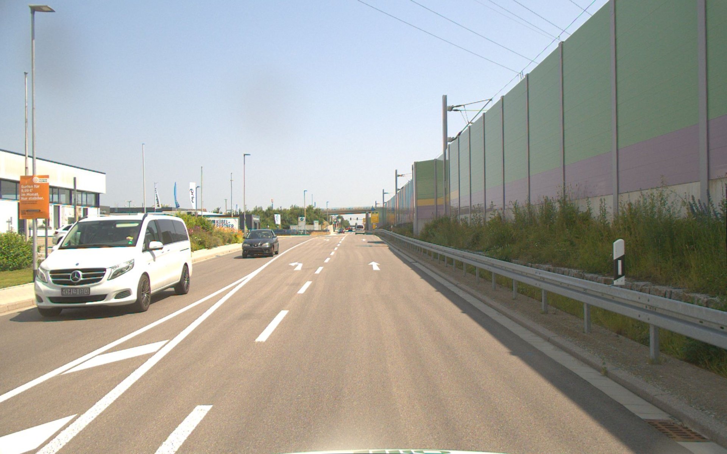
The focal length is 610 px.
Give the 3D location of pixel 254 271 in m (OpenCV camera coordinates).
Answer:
(-4.14, 1.65, 21.93)

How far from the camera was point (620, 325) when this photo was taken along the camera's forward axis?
30.5 feet

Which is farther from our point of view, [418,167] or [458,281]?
[418,167]

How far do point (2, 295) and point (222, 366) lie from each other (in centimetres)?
1099

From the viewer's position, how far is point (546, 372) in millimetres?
6566

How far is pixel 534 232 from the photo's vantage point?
712 inches

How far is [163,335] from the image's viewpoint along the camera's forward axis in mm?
9049

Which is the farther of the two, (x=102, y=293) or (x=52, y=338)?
(x=102, y=293)

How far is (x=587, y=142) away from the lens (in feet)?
54.4

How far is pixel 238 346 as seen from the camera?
7974mm

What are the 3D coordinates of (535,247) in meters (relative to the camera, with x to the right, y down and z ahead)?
(4.88, 0.69, 17.95)

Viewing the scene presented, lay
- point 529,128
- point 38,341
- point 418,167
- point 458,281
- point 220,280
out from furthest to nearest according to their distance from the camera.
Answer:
point 418,167
point 529,128
point 220,280
point 458,281
point 38,341

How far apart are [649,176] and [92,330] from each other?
1127 cm

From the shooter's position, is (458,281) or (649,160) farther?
(458,281)

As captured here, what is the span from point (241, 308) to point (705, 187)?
8.87 m

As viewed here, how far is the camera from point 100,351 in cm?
797

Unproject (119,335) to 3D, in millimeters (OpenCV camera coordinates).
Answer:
(-3743, 1595, 9143)

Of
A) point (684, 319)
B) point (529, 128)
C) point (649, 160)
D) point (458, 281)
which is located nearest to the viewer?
point (684, 319)

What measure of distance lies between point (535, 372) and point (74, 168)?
6117cm

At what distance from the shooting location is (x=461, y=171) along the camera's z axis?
36353mm

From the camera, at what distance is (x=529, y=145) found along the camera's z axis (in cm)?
2210

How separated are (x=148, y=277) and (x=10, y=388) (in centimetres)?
615

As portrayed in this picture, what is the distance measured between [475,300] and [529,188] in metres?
9.95
